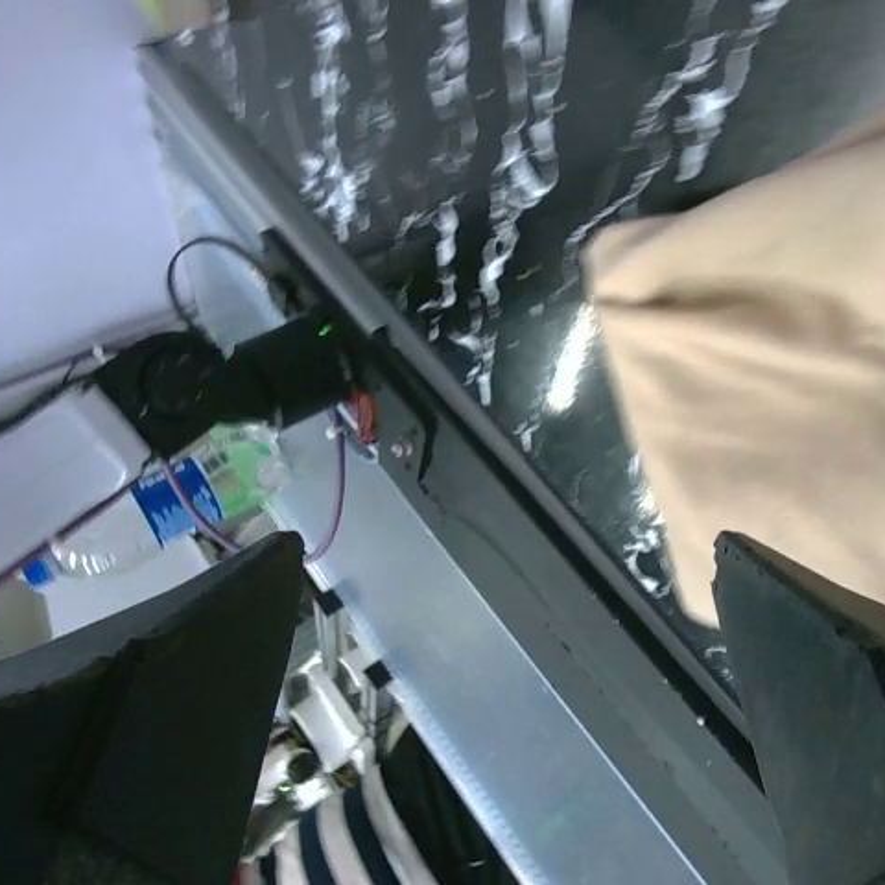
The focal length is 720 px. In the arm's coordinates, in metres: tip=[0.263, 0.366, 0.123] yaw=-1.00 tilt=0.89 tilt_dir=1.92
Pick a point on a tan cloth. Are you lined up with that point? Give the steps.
Tan cloth: at (850, 345)
Where the gripper would land if it went straight down: (756, 389)
Gap right in the picture ≈ 0.017 m
Gap up in the picture ≈ 0.017 m
Picture right, in the arm's axes = (cos(yaw), sin(yaw)) = (cos(-1.00), sin(-1.00)) = (0.540, -0.841)
Picture up, in the arm's axes = (-sin(yaw), cos(yaw)) = (0.841, 0.540)
Move = gap right × picture right + gap up × picture up = 0.017 × (0.540, -0.841) + 0.017 × (0.841, 0.540) = (0.023, -0.005) m
Target = tip + move = (0.263, 0.366) + (0.023, -0.005) = (0.286, 0.361) m
Distance to move = √(0.023² + (-0.005)²) = 0.024 m
Lined up (within 0.02 m)? 0.024 ≥ 0.02, so no
